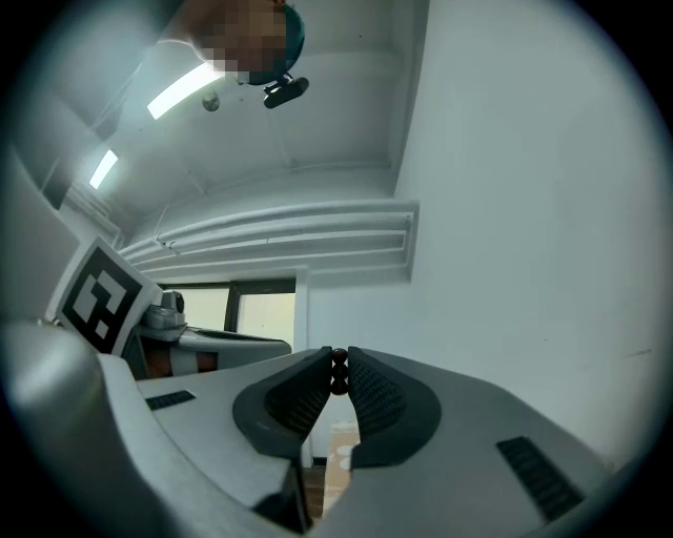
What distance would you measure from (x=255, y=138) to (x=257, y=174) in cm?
52.7

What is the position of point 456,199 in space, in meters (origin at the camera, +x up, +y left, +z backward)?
(0.341, -0.584, -0.636)

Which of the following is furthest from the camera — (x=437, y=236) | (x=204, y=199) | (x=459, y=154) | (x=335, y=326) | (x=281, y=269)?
(x=204, y=199)

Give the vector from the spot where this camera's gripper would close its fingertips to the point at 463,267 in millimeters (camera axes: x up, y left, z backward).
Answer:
(58, -608, -540)

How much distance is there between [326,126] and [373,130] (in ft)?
1.868

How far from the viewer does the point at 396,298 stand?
132.7cm

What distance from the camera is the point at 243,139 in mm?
1458

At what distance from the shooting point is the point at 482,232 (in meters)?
0.503

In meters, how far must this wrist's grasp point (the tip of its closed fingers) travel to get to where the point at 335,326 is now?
1.270

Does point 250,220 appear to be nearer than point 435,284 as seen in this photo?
No

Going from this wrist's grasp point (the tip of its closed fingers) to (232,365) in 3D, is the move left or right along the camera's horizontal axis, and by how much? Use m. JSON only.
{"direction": "left", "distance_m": 0.073}

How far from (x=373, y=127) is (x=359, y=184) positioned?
758 mm

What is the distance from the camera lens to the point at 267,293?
1720 millimetres

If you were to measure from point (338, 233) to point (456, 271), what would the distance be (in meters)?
1.058

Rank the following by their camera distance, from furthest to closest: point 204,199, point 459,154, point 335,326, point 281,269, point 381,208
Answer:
1. point 204,199
2. point 281,269
3. point 335,326
4. point 381,208
5. point 459,154

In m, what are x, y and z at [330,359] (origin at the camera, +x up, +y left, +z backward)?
(-0.063, 0.005, -0.101)

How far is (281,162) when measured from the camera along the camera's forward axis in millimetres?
1807

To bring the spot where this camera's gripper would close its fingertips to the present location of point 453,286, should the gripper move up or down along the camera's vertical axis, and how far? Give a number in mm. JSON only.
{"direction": "down", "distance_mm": 42}

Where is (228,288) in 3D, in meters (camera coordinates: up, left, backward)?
(-0.254, 1.383, -1.771)

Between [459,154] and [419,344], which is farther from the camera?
[419,344]

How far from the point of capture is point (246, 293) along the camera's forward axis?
173.5cm

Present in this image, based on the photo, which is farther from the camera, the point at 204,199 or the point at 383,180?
the point at 204,199

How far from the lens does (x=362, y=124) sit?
1474mm

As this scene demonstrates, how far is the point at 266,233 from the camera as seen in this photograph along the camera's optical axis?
131.7 centimetres

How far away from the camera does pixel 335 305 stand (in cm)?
136.9

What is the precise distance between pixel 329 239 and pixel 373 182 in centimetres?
91.6

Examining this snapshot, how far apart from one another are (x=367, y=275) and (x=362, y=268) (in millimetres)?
88
